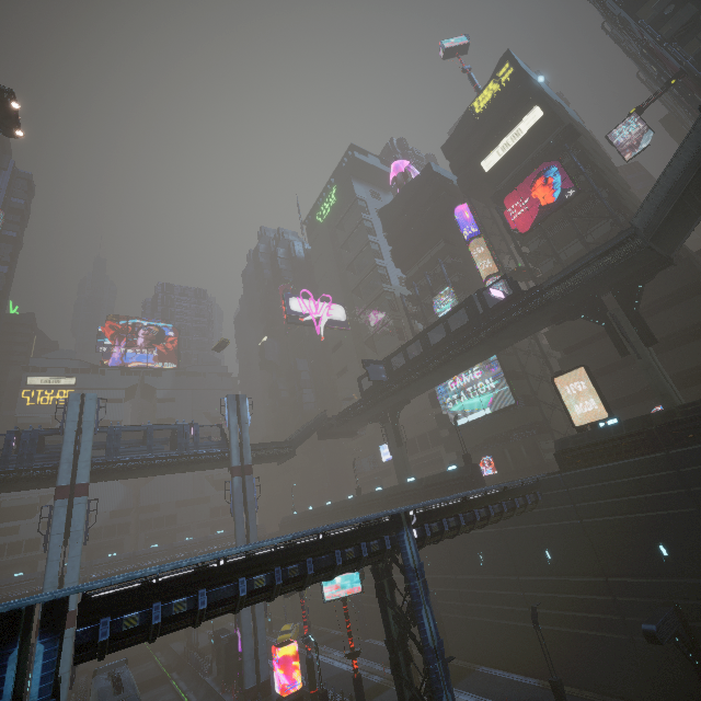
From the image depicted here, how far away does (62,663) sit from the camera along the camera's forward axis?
24.5 meters

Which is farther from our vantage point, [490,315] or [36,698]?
[490,315]

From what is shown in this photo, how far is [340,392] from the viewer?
7381 centimetres

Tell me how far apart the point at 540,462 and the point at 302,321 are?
150 feet

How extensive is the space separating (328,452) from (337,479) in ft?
20.0

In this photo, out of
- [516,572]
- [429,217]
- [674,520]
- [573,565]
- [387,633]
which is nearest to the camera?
[387,633]

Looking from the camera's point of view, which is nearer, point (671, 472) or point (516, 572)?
point (671, 472)

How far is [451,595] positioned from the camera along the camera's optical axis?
2950 centimetres

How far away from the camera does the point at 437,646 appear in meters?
15.2

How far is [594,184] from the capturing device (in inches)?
1235

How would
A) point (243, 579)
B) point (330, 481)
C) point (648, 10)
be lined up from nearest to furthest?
point (243, 579) → point (648, 10) → point (330, 481)

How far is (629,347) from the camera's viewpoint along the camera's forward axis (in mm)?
23062

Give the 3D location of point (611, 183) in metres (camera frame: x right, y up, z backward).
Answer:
(25.48, 16.29, -34.19)

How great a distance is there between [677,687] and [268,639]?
144 feet

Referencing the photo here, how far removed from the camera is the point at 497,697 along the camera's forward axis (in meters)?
22.6

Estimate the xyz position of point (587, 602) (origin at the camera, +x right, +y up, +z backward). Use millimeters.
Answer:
(14483, -15419, -21406)

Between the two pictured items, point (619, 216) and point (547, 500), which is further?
point (619, 216)

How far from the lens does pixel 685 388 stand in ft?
89.9

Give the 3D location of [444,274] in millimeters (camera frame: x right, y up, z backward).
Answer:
(11940, 9706, -44688)

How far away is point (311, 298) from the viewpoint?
230ft

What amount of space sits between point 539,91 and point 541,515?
42.0m

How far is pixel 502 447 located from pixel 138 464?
36978mm

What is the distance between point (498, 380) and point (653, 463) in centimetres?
1964
